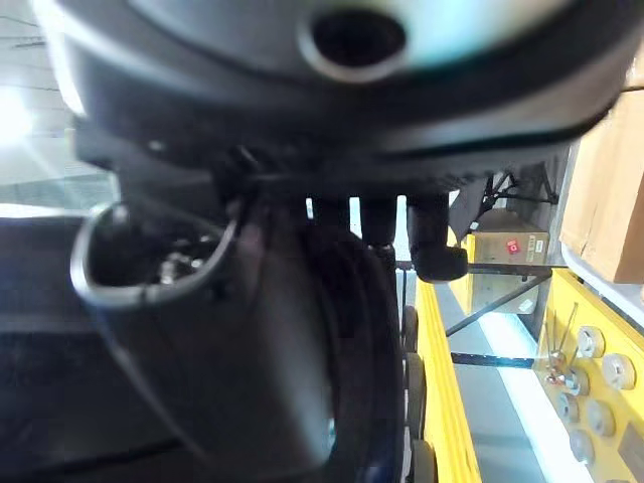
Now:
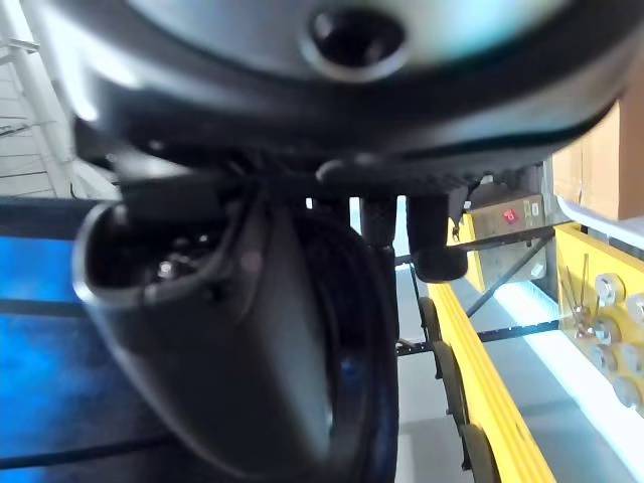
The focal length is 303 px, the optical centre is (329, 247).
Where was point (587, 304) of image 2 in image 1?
[564, 351]
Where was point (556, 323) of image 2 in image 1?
[531, 362]
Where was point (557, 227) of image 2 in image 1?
[556, 270]
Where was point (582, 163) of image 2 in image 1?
[592, 219]
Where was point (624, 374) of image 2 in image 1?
[583, 428]
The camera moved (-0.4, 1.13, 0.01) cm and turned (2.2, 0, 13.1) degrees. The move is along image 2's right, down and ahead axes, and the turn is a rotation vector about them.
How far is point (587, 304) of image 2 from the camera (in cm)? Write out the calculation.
In image 1: (564, 351)
Lens distortion: small
Corrected for the turn = (564, 351) rotated by (-2.2, 0, -13.1) degrees = (585, 307)
Shift in y = 307 - 304 = 3 px, too small to triangulate
Depth by eye ≈ 98.6 cm
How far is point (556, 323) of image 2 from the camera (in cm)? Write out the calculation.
In image 1: (531, 362)
Lens distortion: small
Corrected for the turn = (531, 362) rotated by (-2.2, 0, -13.1) degrees = (556, 326)
Shift in y = 326 - 323 = 3 px, too small to triangulate
Depth by eye ≈ 114.1 cm
